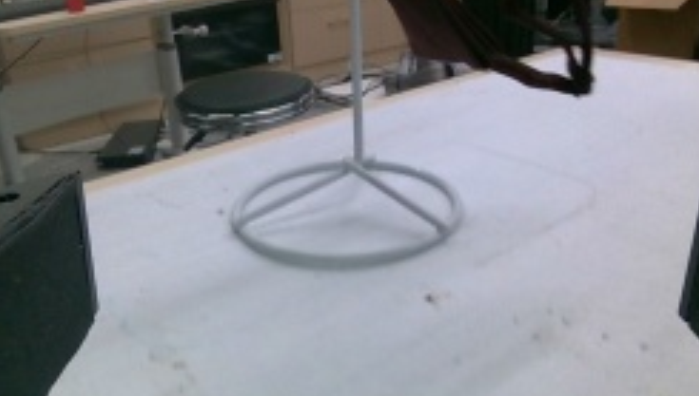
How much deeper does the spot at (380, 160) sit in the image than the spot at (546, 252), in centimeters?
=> ~12.7 centimeters
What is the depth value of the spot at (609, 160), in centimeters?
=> ~43.1 centimeters
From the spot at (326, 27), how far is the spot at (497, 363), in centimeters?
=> ~299.2 centimeters
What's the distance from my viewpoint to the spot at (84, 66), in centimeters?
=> ~183.1 centimeters
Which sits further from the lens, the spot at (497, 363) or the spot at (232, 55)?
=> The spot at (232, 55)
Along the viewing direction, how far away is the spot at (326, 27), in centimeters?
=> ~308.8 centimeters
